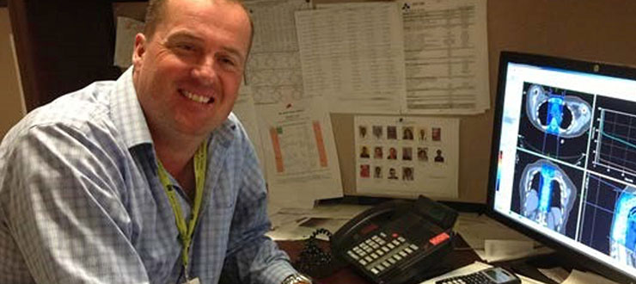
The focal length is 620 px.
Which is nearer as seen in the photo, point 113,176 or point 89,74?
point 113,176

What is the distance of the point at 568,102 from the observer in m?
1.16

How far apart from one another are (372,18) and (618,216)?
0.73m

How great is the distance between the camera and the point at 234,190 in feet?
4.36

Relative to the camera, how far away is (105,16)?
5.59 ft

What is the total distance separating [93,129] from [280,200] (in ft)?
2.46

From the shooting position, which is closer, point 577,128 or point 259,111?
point 577,128

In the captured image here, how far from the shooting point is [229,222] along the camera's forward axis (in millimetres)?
1316

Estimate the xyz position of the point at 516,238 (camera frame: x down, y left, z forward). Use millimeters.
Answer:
(224, -461, 1445)

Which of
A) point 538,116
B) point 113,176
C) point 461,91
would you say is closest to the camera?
point 113,176

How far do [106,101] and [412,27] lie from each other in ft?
2.46

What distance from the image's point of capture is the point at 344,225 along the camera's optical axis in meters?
1.46

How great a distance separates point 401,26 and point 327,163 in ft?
1.35

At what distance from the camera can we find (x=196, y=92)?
3.68ft

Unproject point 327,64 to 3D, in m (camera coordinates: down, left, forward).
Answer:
(-0.20, -0.02, 1.60)

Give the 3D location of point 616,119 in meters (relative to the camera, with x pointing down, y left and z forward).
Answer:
(-0.04, -0.51, 1.06)

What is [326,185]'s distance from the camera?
5.53 ft

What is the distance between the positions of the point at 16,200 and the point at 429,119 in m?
0.97

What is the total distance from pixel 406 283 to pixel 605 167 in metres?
0.43

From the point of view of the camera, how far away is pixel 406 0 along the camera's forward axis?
4.91 feet

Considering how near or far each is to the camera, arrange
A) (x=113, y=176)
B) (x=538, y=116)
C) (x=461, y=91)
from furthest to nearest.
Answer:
(x=461, y=91)
(x=538, y=116)
(x=113, y=176)

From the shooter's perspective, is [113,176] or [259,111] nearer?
[113,176]

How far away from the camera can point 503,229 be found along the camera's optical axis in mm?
1508
